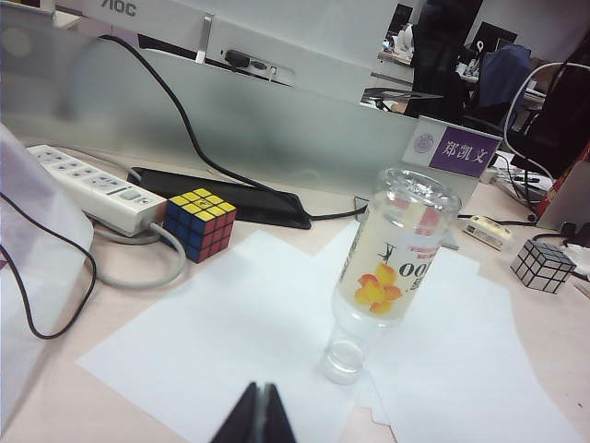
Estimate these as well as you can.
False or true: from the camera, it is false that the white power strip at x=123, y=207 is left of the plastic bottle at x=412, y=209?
false

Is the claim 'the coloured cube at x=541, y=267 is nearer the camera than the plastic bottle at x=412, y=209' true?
no

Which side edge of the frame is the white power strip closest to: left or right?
left

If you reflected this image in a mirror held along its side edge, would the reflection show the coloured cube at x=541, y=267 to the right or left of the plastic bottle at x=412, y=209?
left

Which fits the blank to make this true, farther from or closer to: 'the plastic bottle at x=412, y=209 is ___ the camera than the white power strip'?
closer to

